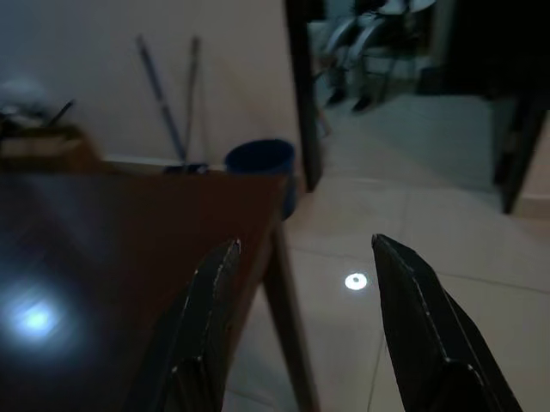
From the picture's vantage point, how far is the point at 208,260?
97mm

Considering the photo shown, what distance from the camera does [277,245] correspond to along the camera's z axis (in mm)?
436

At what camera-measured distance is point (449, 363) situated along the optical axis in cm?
6.5

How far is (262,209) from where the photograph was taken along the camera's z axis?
39.7 centimetres

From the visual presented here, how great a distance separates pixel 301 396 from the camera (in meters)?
0.682

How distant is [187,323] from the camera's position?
0.074 metres

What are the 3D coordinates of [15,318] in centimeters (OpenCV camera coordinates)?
(-24.5, 10.5, 33.0)

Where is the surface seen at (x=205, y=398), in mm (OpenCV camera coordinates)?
(-14, 39, 71)

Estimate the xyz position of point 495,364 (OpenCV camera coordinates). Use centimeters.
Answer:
(4.1, 3.0, 6.6)

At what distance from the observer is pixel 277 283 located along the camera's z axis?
487 mm

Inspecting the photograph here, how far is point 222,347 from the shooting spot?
0.269 feet

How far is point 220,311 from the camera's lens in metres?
0.083
